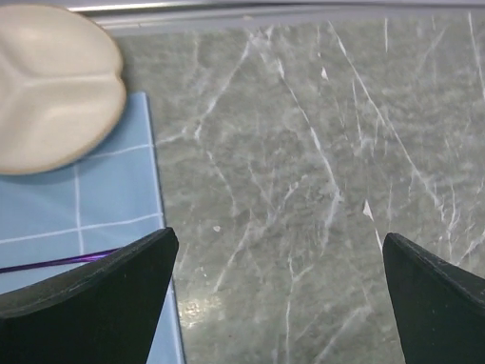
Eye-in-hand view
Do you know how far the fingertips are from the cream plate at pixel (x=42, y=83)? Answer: Roughly 0.390 meters
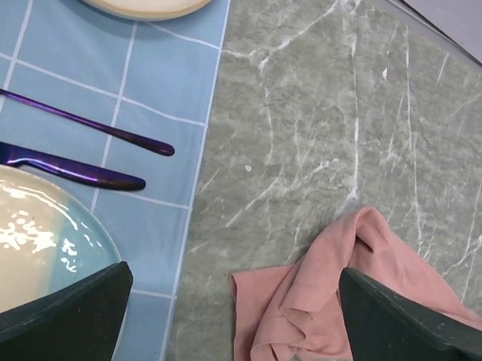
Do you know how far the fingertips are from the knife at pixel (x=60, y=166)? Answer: Roughly 0.223 meters
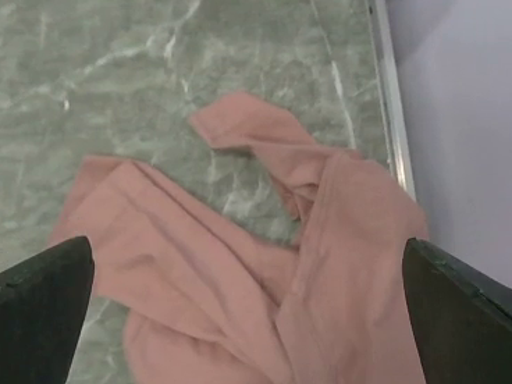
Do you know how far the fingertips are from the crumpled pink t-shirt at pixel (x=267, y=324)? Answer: Roughly 0.249 meters
